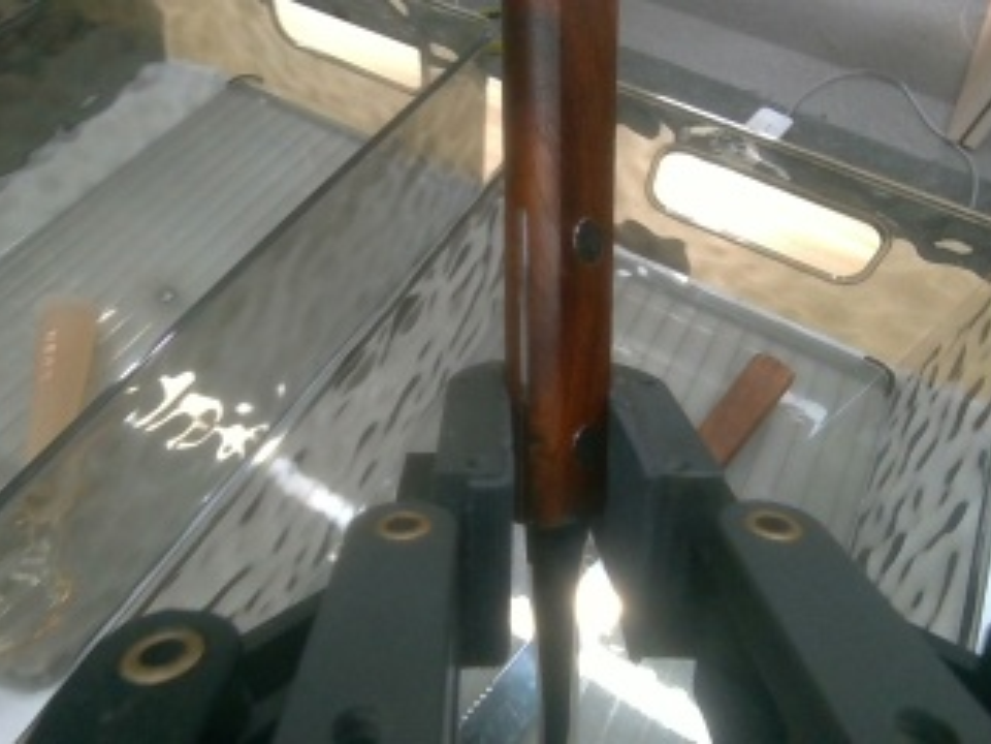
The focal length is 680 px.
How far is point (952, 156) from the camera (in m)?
1.370
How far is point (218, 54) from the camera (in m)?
0.328
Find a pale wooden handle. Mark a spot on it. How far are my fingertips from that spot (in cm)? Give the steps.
Where the fingertips would meet: at (544, 411), depth ≈ 11.2 cm
Pale wooden handle: at (66, 333), depth ≈ 24.3 cm
Ahead = object depth - fingertip depth = 24.3 - 11.2 = 13.1 cm
Right of the fingertips ≈ -16.3 cm
Down from the fingertips ≈ -2.1 cm
Total distance = √(ahead² + right² + down²) = √(13.1² + (-16.3)² + (-2.1)²) = 21.0 cm
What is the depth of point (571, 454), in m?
0.087
